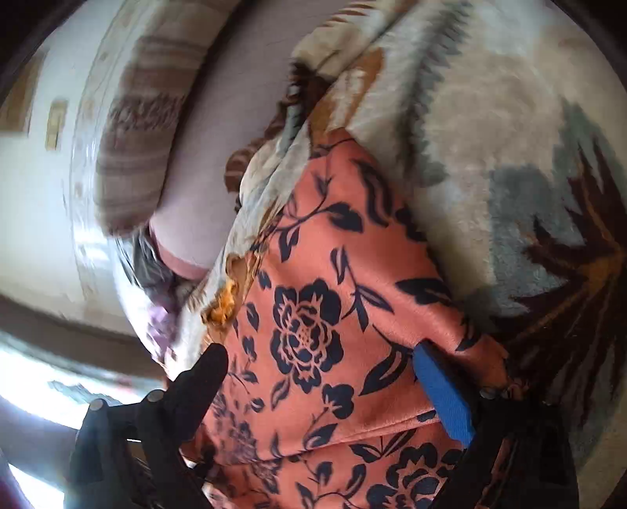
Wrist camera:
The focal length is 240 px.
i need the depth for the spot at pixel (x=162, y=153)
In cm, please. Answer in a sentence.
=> The range from the camera to the spot at pixel (x=162, y=153) is 30.3 cm.
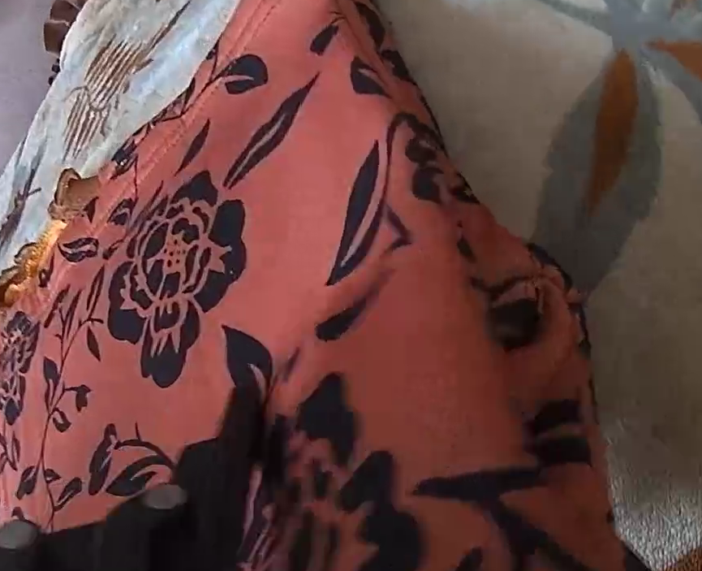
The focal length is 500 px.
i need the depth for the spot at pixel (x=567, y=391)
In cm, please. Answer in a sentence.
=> The range from the camera to the spot at pixel (x=567, y=391) is 7.9 cm.
